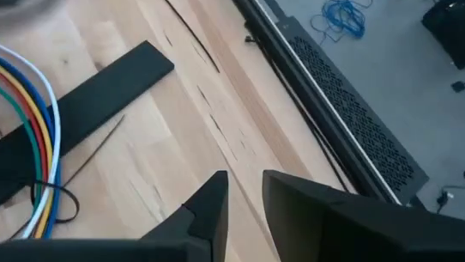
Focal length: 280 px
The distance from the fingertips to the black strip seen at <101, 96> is 259 millimeters.
